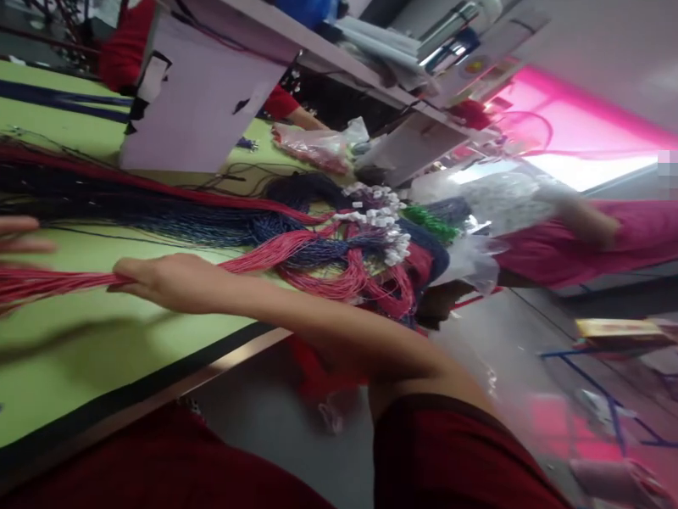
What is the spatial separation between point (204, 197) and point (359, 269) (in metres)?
0.39

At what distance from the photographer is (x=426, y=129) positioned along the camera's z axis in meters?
1.12

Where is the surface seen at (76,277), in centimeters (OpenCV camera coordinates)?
(-20.7, 2.7, 16.2)

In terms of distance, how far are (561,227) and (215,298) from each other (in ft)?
5.58

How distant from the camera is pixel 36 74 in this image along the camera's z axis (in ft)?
1.19

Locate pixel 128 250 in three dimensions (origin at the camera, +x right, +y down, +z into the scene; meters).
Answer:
(-0.279, -0.005, 0.298)

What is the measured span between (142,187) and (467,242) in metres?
1.33

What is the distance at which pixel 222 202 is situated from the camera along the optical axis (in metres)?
0.48

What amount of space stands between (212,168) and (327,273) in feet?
1.28

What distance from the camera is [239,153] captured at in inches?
28.25

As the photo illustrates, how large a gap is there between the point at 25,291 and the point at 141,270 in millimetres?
86

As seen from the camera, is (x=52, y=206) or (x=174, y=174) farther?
(x=174, y=174)

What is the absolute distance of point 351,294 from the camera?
22.69 inches

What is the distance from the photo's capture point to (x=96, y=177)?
32.1cm

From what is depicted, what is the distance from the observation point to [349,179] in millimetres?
1154

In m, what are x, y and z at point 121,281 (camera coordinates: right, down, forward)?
(-0.182, 0.033, 0.187)

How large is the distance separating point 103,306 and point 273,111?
1207 millimetres

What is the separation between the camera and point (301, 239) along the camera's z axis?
0.50 m

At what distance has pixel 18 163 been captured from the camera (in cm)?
24.3
